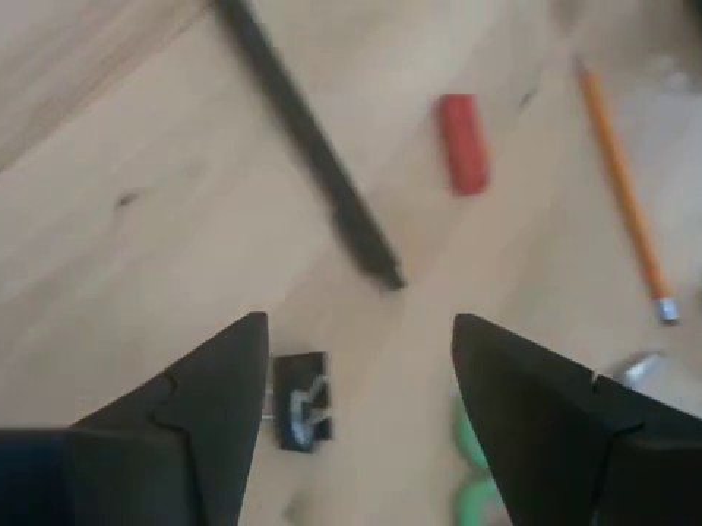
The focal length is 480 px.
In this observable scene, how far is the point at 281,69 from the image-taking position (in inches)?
6.98

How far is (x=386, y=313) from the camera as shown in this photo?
197 millimetres

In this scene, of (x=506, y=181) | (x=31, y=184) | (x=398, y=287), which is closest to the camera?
(x=31, y=184)

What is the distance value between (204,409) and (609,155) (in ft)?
1.08

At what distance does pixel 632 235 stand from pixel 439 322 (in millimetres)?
186

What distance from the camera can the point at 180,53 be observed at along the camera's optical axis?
157 millimetres

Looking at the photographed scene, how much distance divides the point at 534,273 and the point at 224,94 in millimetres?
181

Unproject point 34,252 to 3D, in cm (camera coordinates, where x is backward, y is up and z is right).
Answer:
(-12.5, 0.3, -8.9)

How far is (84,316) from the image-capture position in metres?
0.13

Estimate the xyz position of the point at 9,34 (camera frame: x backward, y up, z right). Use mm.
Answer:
(-128, 67, -99)

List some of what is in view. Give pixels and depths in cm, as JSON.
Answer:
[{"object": "black pen", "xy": [309, 139], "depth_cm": 18.3}, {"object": "small black clip", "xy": [304, 398], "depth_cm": 16.2}, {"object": "orange pencil", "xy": [625, 190], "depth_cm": 32.1}, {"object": "red block", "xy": [464, 142], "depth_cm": 22.8}]

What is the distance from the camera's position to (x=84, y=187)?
13.5 centimetres

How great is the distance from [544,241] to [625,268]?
0.08 metres

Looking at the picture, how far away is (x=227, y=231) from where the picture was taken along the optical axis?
160 mm

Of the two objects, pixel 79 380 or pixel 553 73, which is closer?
pixel 79 380

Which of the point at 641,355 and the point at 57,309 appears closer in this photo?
the point at 57,309

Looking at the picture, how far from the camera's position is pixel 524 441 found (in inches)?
3.04

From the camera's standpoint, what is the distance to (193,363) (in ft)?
0.24
